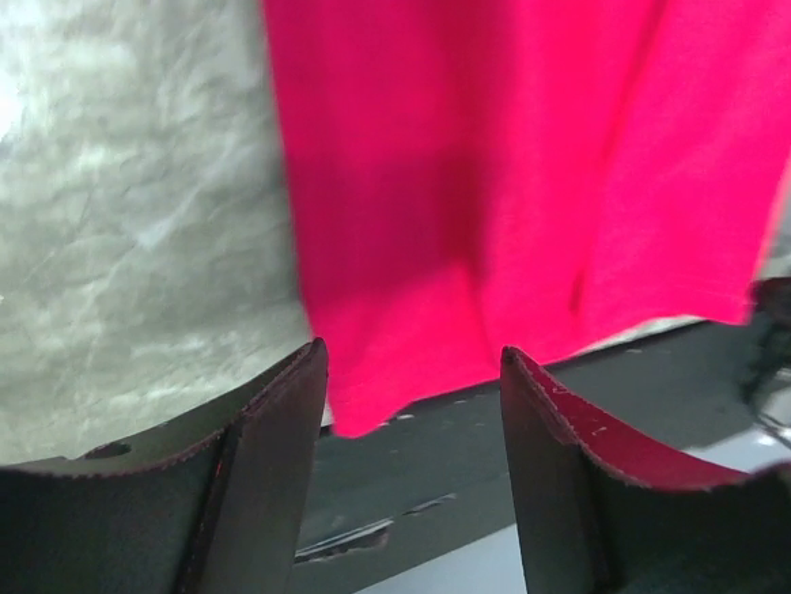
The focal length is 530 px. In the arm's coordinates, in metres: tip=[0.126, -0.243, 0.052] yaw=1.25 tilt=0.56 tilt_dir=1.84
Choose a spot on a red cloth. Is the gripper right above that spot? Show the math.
Red cloth: at (538, 152)
Spot straight below the gripper: (362, 288)
Offset right in the image ≈ 0.060 m
Offset up in the image ≈ 0.040 m
Image right, in the arm's axes = (cos(yaw), sin(yaw)) = (cos(1.25), sin(1.25)) = (0.315, 0.949)
Image up, in the arm's axes = (-sin(yaw), cos(yaw)) = (-0.949, 0.315)
Move = offset right * image right + offset up * image up = 0.060 * (0.315, 0.949) + 0.040 * (-0.949, 0.315) = (-0.019, 0.070) m
Goal = tip + move = (0.126, -0.243) + (-0.019, 0.070) = (0.107, -0.173) m
Length of the move = sqrt((-0.019)^2 + 0.070^2) = 0.073 m
Lined up (within 0.02 m)? 0.073 >= 0.02, so no
